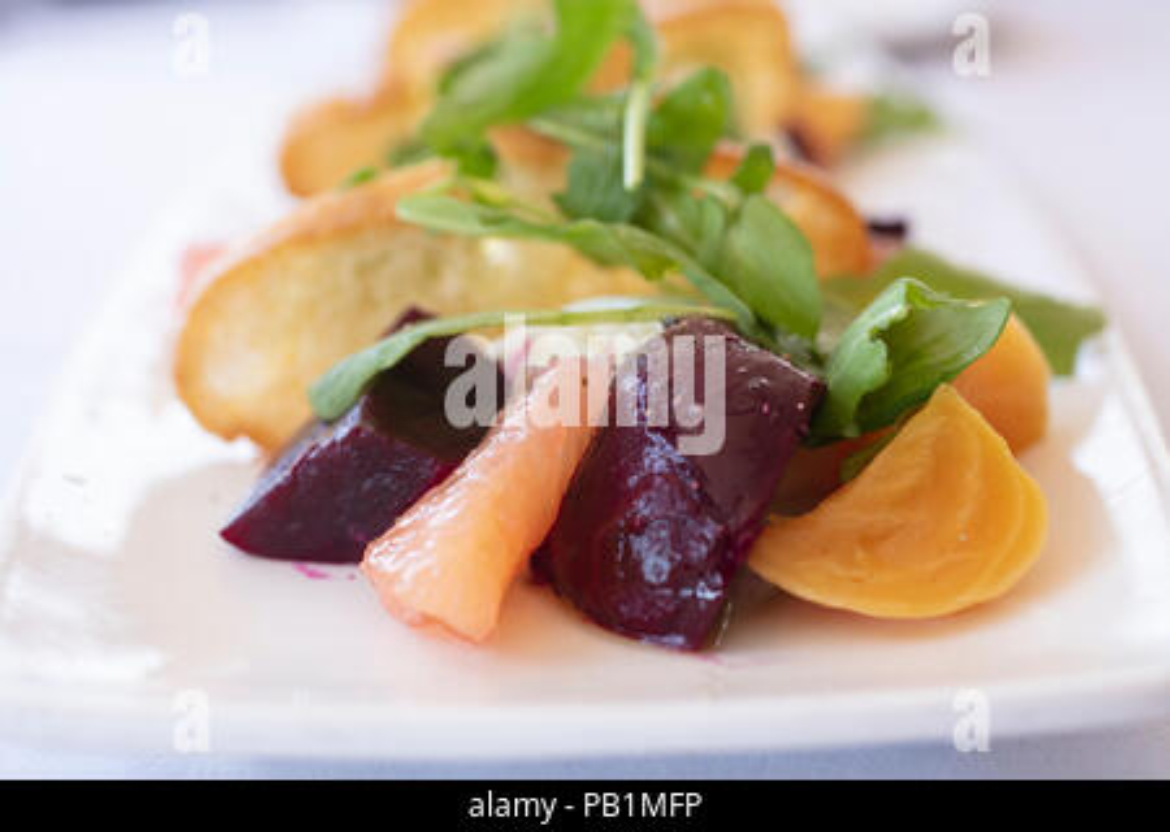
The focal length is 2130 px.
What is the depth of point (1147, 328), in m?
0.378
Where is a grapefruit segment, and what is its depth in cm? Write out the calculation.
Position in the image: (484, 513)
Endpoints: (404, 620), (599, 365)
Size in the image = √((599 - 404)² + (620 - 365)²) = 321 px
Actual size ≈ 3.8 cm
Distance from the camera = focal length · actual size / size in the image = 2130 · 3.8 / 321 = 25.2 cm
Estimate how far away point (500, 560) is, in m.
0.250
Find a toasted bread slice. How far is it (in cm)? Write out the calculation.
Position in the image: (347, 300)
Endpoints: (175, 362), (633, 274)
Size in the image = √((633 - 175)² + (362 - 274)²) = 466 px
Actual size ≈ 6.8 cm
Distance from the camera = focal length · actual size / size in the image = 2130 · 6.8 / 466 = 31.1 cm
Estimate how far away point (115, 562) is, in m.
0.268
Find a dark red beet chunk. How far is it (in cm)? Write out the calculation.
Position in the image: (677, 500)
Endpoints: (599, 622), (773, 354)
Size in the image = √((773 - 599)² + (622 - 354)²) = 320 px
Actual size ≈ 3.7 cm
Distance from the camera = focal length · actual size / size in the image = 2130 · 3.7 / 320 = 24.6 cm
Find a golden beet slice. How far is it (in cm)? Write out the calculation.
Position in the image: (916, 523)
Endpoints: (770, 581), (1030, 477)
Size in the image = √((1030 - 770)² + (581 - 477)²) = 280 px
Actual size ≈ 3.3 cm
Distance from the camera = focal length · actual size / size in the image = 2130 · 3.3 / 280 = 25.1 cm
